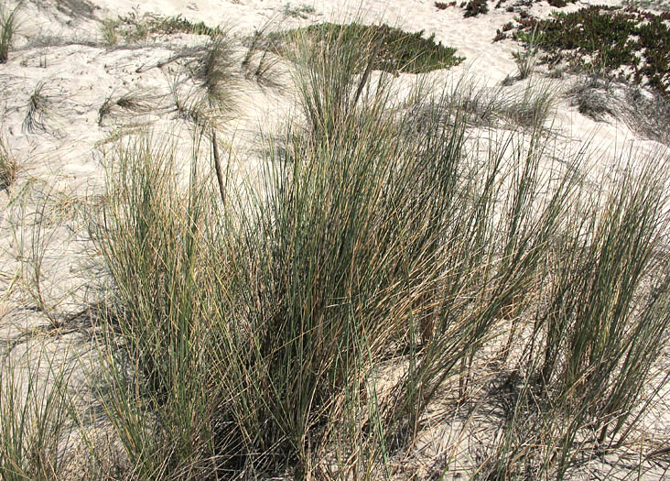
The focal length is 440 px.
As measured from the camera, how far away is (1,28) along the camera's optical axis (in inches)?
203

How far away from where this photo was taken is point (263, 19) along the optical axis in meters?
7.70

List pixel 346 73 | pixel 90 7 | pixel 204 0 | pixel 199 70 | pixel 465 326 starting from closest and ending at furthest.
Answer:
pixel 465 326, pixel 346 73, pixel 199 70, pixel 90 7, pixel 204 0

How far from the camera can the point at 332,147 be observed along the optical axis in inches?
62.4

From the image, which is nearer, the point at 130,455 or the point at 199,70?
the point at 130,455

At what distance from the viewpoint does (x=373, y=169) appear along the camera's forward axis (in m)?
1.67

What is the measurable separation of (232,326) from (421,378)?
680mm

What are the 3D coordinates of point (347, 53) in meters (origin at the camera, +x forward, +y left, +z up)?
(3.44, -0.10, 1.47)

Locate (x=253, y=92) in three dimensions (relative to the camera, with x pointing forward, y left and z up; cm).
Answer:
(430, 80, 146)

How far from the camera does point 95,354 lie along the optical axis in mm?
1871

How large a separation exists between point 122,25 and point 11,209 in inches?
182

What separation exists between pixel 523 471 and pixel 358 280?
0.79 m

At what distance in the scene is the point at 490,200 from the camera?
191 centimetres

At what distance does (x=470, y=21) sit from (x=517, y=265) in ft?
28.3

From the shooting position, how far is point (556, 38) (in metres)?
7.03

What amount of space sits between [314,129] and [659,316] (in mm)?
1998

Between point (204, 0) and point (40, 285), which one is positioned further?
point (204, 0)

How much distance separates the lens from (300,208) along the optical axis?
1.43 m

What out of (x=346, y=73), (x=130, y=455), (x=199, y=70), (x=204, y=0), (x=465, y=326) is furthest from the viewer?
(x=204, y=0)

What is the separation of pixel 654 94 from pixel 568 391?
5734mm

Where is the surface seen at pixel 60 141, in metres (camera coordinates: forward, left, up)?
(3.58, 2.24, 0.81)

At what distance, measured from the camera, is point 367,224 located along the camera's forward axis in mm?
1452
